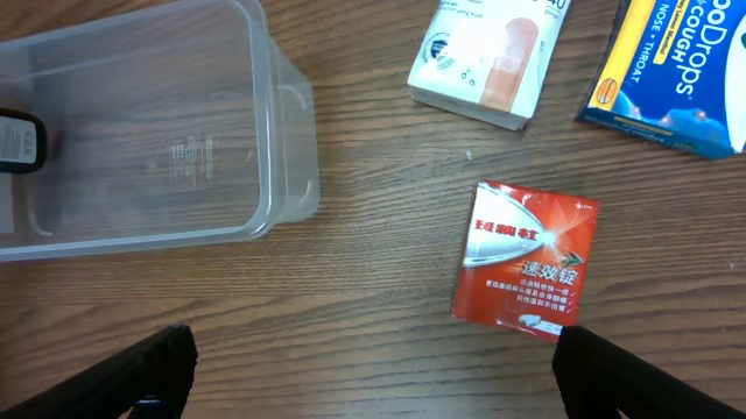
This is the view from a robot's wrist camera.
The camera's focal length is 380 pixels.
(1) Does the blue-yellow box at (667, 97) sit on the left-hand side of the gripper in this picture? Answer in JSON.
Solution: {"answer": false}
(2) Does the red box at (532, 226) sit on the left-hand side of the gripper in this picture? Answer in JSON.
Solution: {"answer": false}
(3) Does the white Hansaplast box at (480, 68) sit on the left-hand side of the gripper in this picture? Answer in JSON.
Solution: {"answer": false}
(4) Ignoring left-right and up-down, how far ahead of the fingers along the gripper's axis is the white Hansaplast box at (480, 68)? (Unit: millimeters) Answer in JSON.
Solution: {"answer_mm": 170}
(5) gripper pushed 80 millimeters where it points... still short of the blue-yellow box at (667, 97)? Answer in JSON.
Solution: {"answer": true}
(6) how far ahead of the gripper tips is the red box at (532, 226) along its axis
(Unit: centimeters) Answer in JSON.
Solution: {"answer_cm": 12.9}
